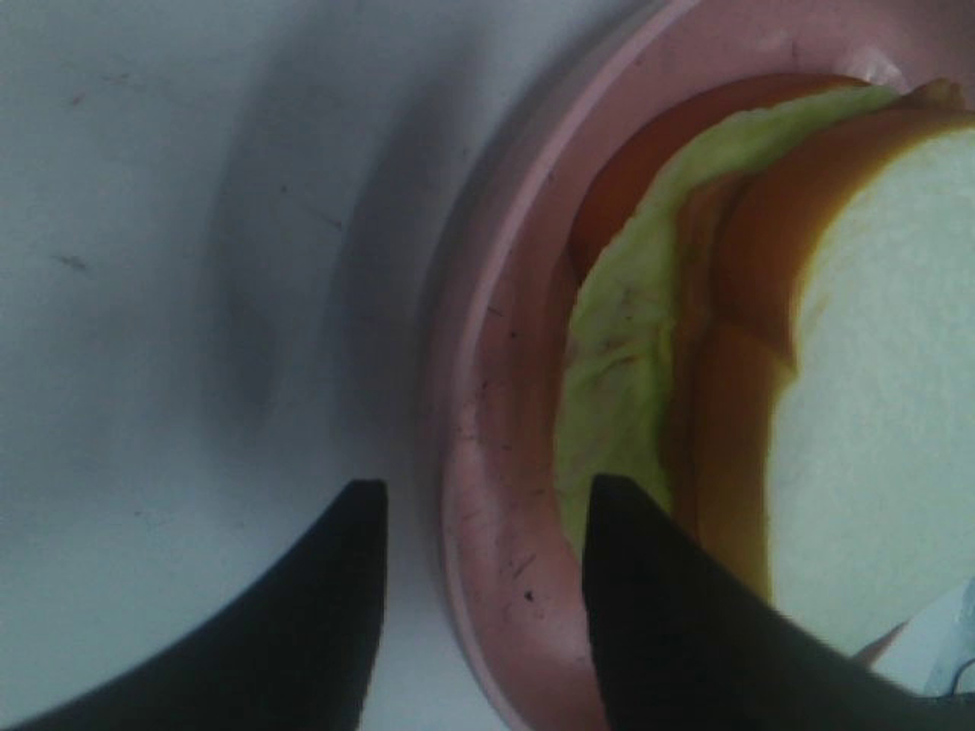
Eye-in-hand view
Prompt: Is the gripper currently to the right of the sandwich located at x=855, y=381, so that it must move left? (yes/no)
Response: No

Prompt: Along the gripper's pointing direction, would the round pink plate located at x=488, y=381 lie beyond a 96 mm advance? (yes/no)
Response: No

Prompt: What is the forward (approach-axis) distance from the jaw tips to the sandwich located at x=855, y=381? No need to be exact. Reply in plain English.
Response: The sandwich located at x=855, y=381 lies ahead of the gripper tips, along the gripper axis, by 4 cm.

